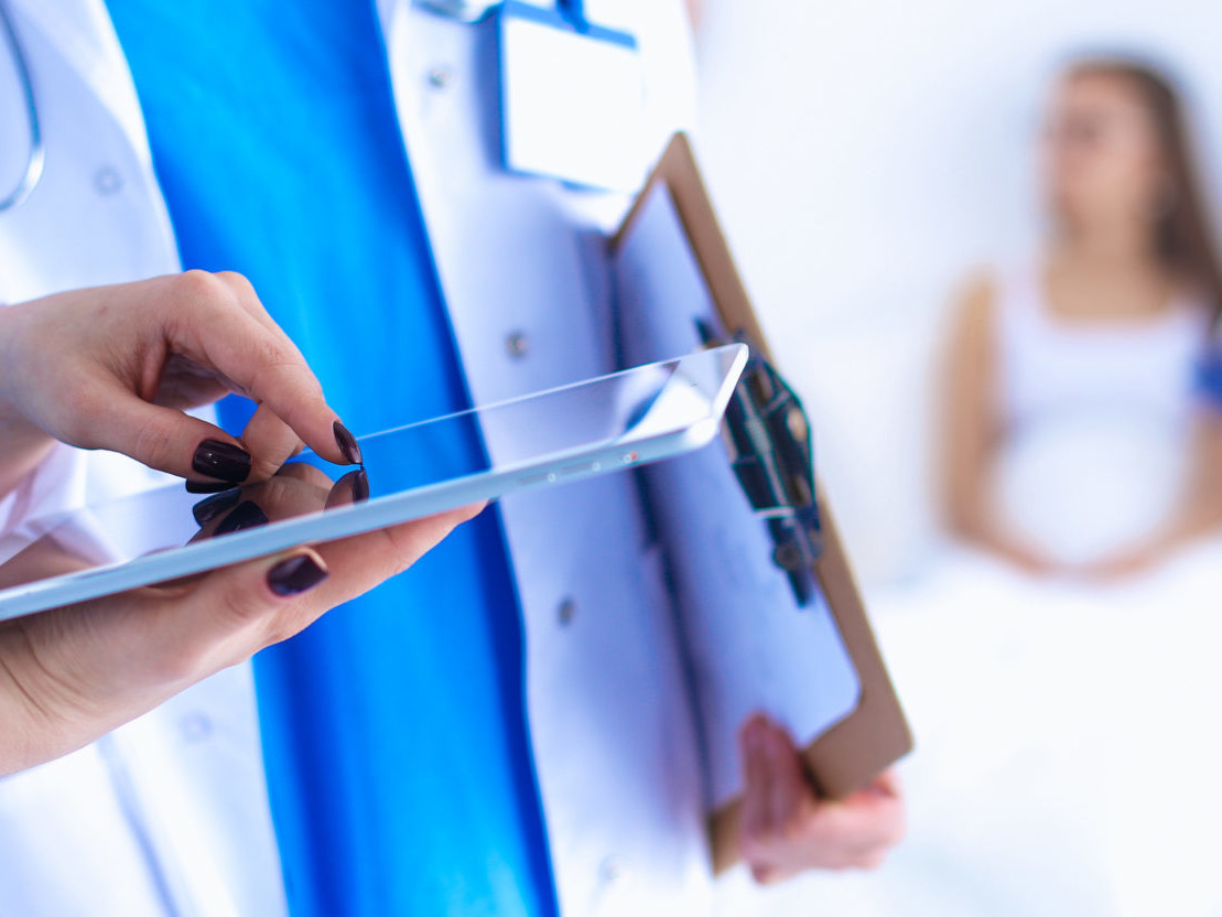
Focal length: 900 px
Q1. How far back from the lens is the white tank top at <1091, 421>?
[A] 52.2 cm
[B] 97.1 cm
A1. B

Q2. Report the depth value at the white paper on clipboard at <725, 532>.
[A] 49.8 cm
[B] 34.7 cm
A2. B

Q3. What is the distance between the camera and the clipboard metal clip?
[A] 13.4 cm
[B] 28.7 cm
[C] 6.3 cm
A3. B

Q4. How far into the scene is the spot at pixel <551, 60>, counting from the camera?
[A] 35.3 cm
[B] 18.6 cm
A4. A

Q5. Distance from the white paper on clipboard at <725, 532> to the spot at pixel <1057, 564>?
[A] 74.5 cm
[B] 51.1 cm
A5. A

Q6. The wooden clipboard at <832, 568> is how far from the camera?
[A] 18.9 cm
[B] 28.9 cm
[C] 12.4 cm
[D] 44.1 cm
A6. B

